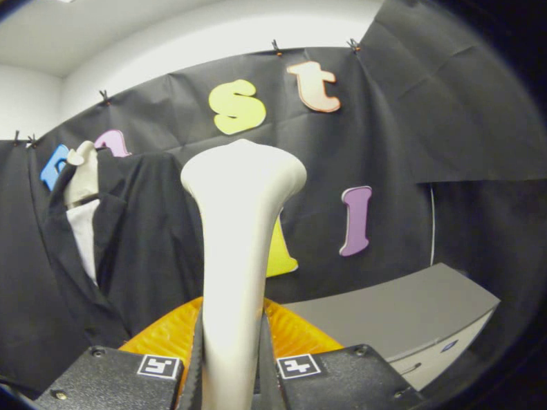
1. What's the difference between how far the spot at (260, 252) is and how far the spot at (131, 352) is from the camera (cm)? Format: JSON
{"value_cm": 6.8}
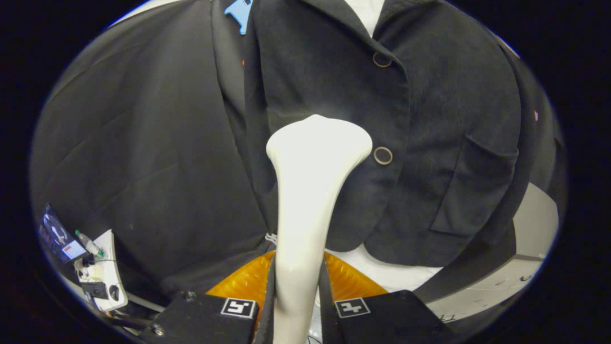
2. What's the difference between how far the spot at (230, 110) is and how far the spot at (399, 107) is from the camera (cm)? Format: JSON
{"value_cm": 64.1}
